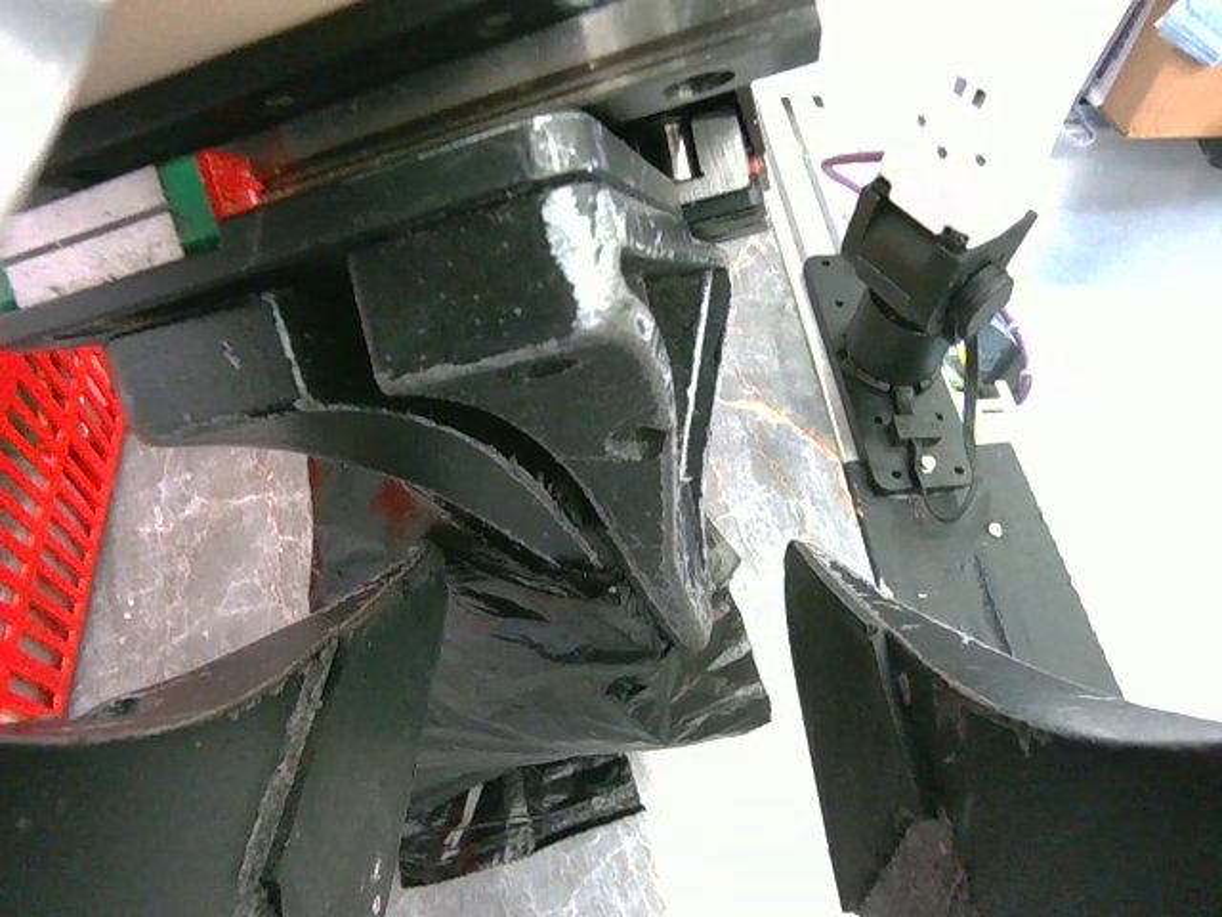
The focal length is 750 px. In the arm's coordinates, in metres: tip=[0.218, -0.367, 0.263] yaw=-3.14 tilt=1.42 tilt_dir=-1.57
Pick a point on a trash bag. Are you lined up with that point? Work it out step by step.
Trash bag: at (558, 669)
Going straight down, the gripper lands at: (612, 559)
Error right in the image ≈ -0.010 m
Error up in the image ≈ -0.019 m
Image right, in the arm's axes = (cos(yaw), sin(yaw)) = (cos(-3.14), sin(-3.14)) = (-1.000, -0.002)
Image up, in the arm's axes = (-sin(yaw), cos(yaw)) = (0.002, -1.000)
Move = error right · image right + error up · image up = -0.010 · (-1.000, -0.002) + (-0.019) · (0.002, -1.000) = (0.010, 0.019) m
Target = tip + move = (0.218, -0.367) + (0.010, 0.019) = (0.228, -0.348) m
Distance to move = √(0.010² + 0.019²) = 0.021 m
Lined up (within 0.02 m)? 0.021 ≥ 0.02, so no
